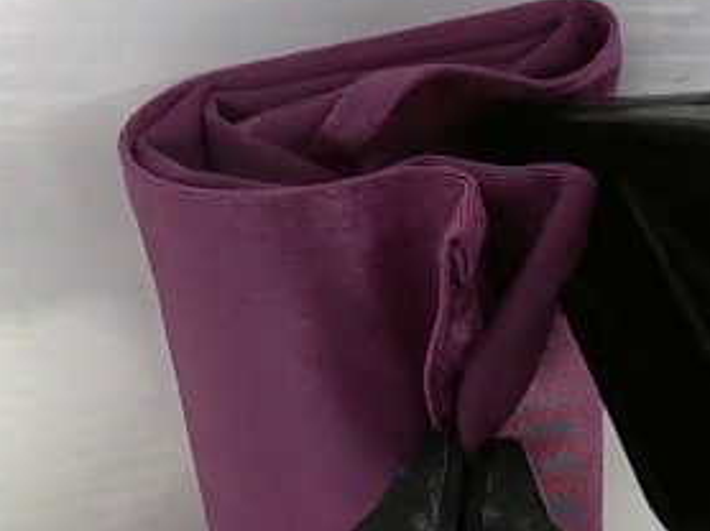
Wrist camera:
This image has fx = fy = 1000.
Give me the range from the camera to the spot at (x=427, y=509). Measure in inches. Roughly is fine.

4

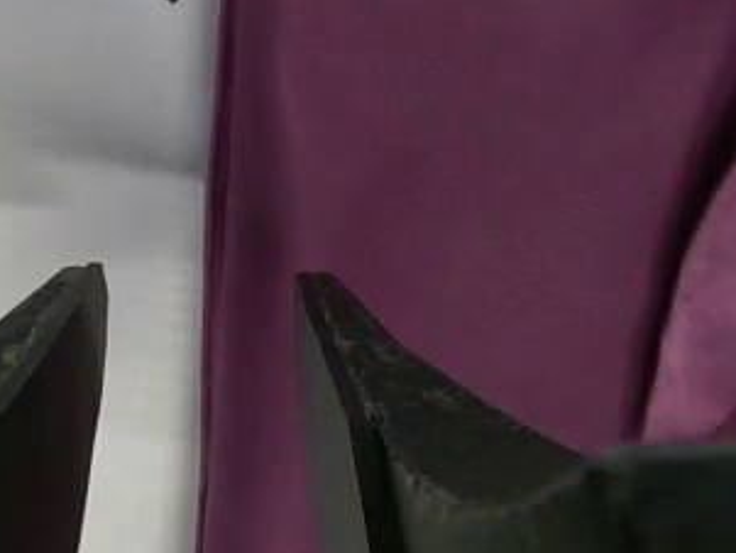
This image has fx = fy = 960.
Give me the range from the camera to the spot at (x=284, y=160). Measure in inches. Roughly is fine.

6

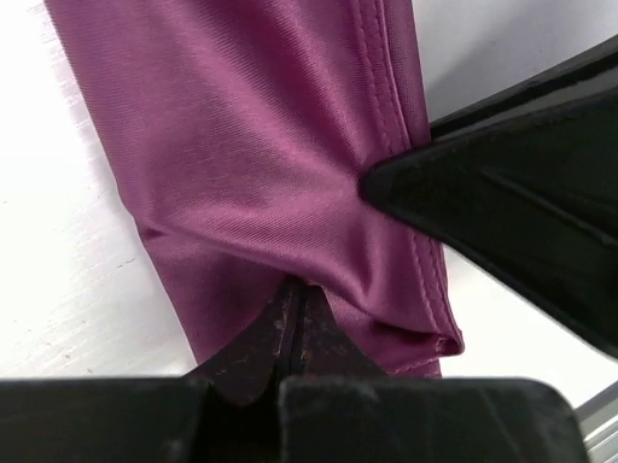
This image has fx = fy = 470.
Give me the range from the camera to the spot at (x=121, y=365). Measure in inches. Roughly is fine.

6

